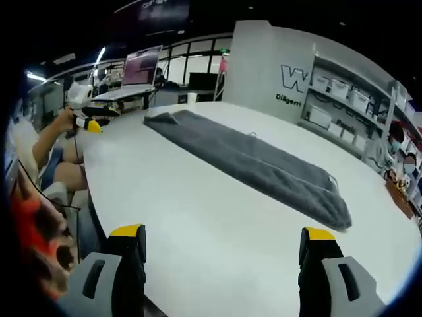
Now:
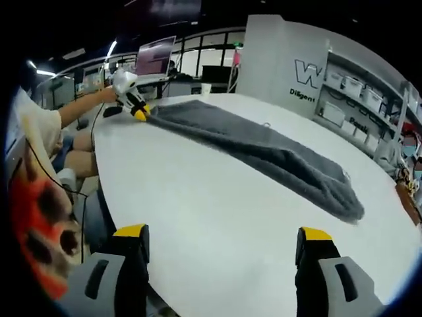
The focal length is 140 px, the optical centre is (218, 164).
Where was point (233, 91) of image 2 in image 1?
[220, 98]
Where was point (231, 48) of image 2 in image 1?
[218, 54]
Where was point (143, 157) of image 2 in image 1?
[133, 173]
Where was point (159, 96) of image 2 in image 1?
[145, 106]
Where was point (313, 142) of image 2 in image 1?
[300, 149]
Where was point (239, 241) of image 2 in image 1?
[231, 254]
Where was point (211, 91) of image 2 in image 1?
[198, 99]
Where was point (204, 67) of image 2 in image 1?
[190, 74]
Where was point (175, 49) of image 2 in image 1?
[162, 56]
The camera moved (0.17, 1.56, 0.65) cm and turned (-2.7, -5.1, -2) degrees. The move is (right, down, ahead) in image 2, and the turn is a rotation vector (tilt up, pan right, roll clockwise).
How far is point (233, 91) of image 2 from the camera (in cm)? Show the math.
Same point in image 1: (220, 98)
Lens distortion: too large to triangulate
Depth ≈ 275.0 cm
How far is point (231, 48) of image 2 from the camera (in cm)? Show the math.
Same point in image 1: (218, 54)
Lens distortion: too large to triangulate
Depth ≈ 283.5 cm
